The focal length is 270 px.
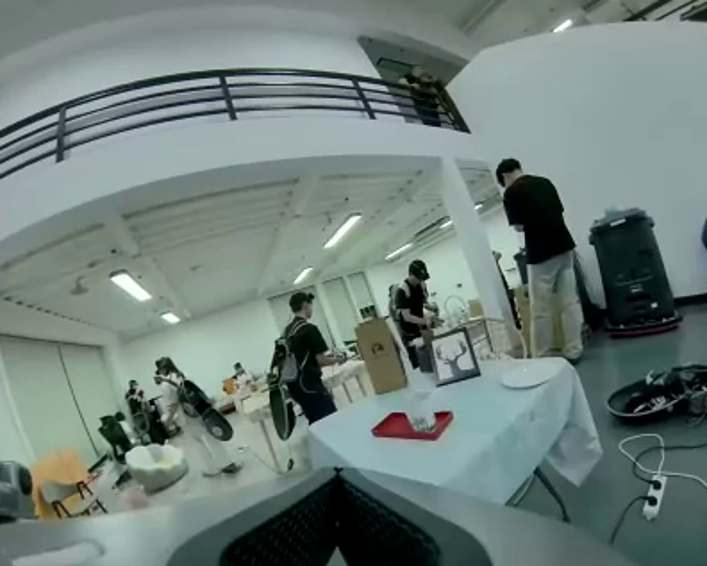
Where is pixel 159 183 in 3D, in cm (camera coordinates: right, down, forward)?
(-135.0, -76.6, 167.4)

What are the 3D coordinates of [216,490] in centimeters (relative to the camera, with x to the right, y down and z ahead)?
(-142.7, 207.0, 205.4)

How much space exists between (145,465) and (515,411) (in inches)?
166.28

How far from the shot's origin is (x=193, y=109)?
6.784ft

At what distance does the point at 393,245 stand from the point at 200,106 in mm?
4046

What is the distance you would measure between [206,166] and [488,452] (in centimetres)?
226.0

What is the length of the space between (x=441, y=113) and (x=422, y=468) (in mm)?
4266

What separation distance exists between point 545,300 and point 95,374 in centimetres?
694.2

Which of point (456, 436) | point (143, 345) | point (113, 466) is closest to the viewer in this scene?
point (456, 436)

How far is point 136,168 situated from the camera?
5.230ft

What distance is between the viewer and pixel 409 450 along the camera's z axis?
1.609ft

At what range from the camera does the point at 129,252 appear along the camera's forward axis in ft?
7.961

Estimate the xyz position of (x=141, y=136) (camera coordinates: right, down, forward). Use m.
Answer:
(-1.545, -1.176, 1.654)

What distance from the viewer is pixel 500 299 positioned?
2.784 meters

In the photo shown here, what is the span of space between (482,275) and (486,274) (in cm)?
5.2

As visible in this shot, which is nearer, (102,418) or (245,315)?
(102,418)

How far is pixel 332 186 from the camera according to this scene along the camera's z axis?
340.6 centimetres

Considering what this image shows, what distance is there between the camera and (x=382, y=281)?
5434 mm

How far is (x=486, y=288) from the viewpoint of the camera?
2.858 m

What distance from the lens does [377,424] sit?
69.1 cm

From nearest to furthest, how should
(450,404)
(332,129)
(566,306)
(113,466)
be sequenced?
1. (450,404)
2. (566,306)
3. (332,129)
4. (113,466)

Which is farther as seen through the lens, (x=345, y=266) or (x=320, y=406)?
(x=345, y=266)

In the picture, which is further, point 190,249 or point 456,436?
point 190,249
